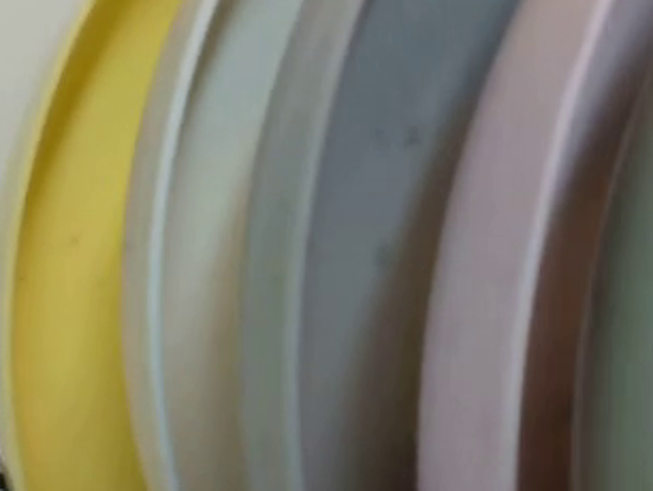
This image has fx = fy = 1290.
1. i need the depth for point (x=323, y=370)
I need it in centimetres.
It's 14 centimetres away.
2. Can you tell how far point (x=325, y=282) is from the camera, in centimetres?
14 centimetres, roughly.
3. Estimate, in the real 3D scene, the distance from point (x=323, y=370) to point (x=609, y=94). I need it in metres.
Roughly 0.04 metres.
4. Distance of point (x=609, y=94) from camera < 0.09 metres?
nope
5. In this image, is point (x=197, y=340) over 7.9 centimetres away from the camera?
yep
